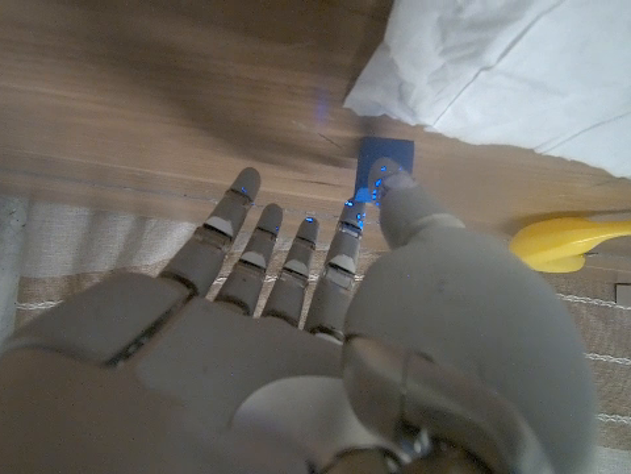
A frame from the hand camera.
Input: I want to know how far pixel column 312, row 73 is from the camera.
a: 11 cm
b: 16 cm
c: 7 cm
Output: a
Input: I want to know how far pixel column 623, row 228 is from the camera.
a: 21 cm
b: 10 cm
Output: a
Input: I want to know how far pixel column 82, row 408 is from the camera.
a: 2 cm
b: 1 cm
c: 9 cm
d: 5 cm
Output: d
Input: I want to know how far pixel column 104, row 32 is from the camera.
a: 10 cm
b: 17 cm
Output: a
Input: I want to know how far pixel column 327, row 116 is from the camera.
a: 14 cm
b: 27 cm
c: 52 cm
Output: a
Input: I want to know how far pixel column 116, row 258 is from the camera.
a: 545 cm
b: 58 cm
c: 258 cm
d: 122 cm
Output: b
